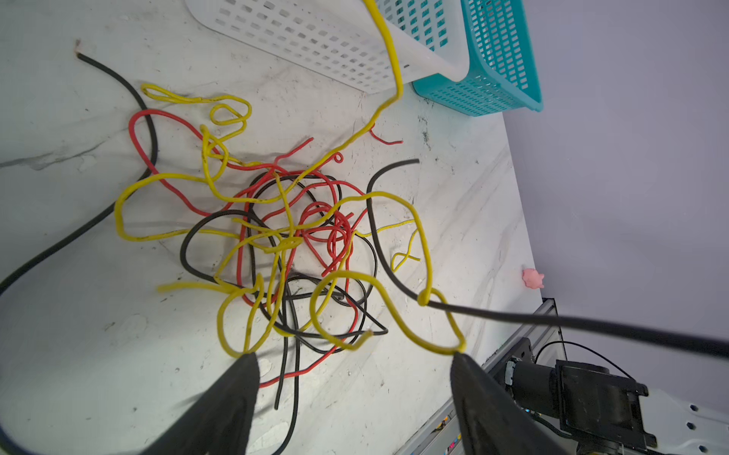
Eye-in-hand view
jaw tip to the white basket at pixel (320,33) distance: 8.5 inches
jaw tip to the teal basket at pixel (499,86) distance: 13.9 inches
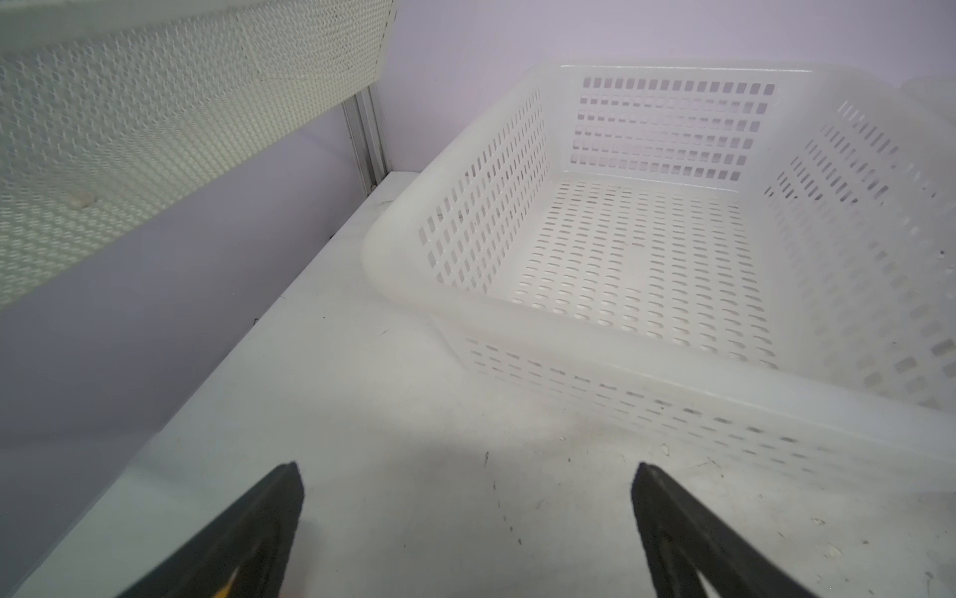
jaw tip to the white basket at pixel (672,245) distance: 10.8 inches
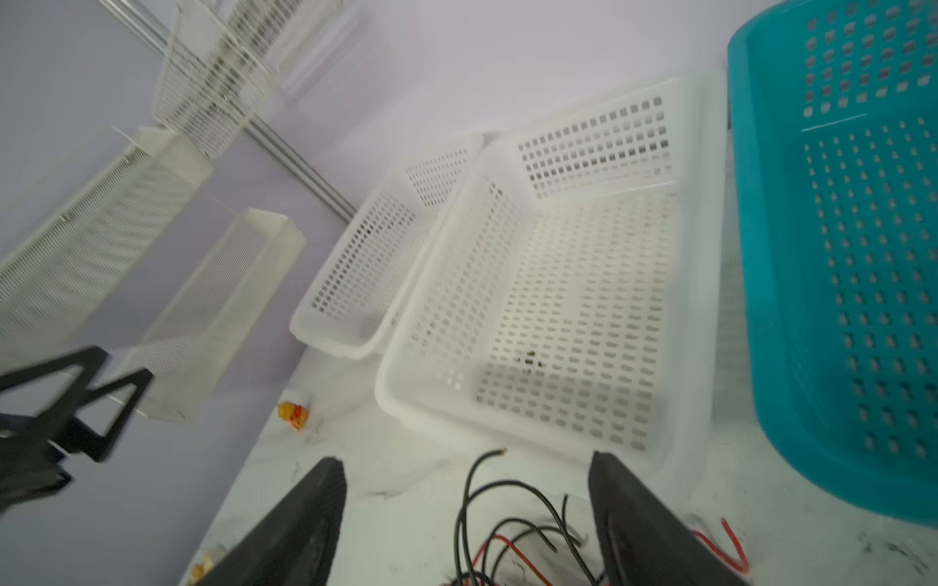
jaw tip to the teal basket at pixel (832,64) distance: 16.5 inches
